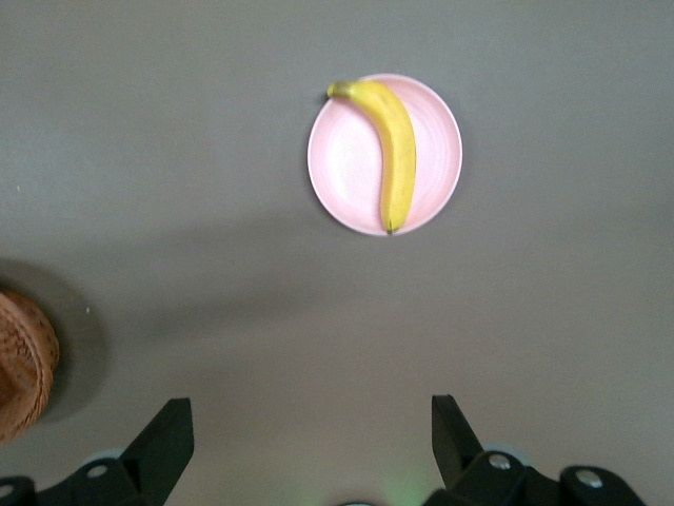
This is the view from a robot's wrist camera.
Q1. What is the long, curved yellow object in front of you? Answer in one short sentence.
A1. It is a banana.

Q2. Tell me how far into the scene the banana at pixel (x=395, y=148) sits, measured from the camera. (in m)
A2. 0.494

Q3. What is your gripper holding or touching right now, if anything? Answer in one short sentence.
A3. My gripper is open and isn't holding anything.

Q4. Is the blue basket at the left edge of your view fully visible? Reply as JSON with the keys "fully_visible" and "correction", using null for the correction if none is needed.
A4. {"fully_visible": false, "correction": "The basket at the left edge is brown, not blue."}

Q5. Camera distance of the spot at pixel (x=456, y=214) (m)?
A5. 0.562

